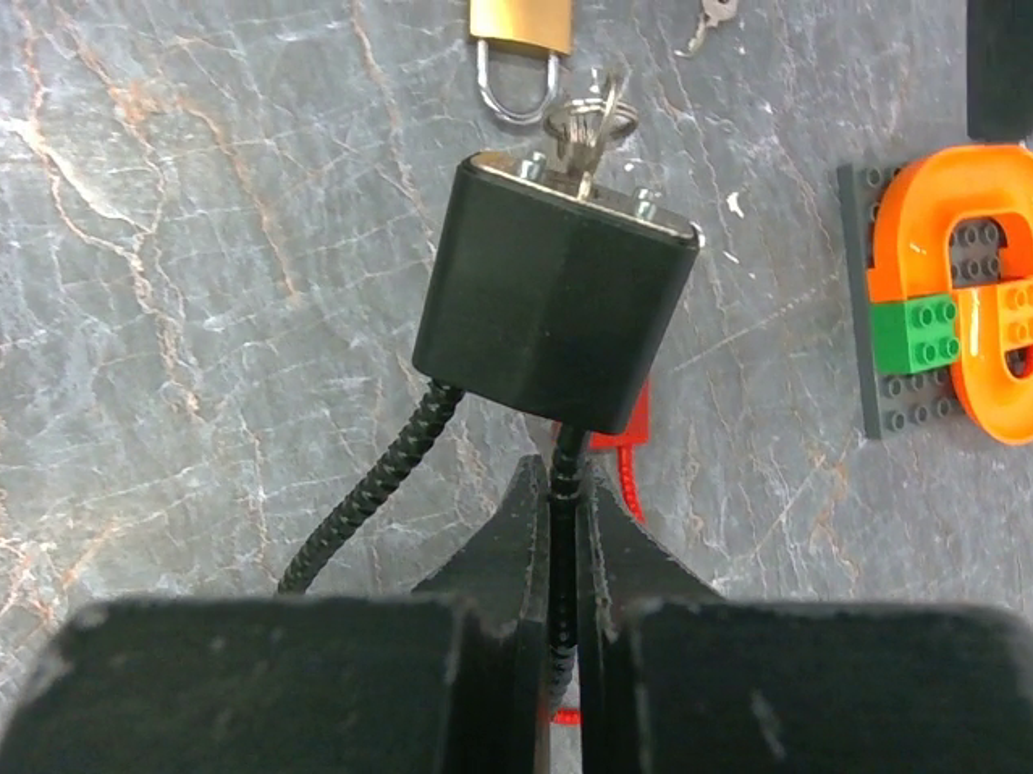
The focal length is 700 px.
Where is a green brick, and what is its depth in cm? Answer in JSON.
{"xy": [912, 323], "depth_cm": 30.2}
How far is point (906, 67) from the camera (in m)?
0.335
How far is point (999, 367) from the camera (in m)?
0.328
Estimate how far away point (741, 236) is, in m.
0.295
